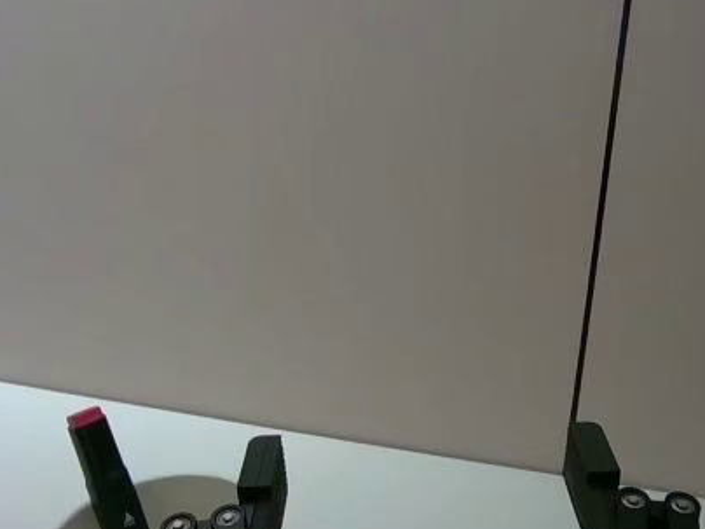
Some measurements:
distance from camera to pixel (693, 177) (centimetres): 40.6
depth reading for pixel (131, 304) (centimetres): 55.4
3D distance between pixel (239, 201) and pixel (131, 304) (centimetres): 13.2
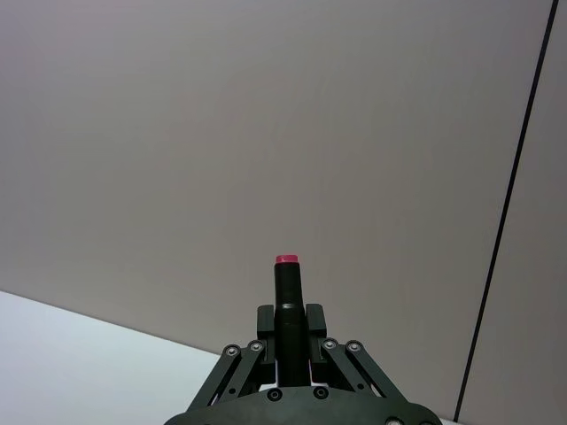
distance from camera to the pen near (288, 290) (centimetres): 15.8
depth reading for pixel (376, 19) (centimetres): 33.1
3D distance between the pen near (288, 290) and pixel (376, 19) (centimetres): 29.4
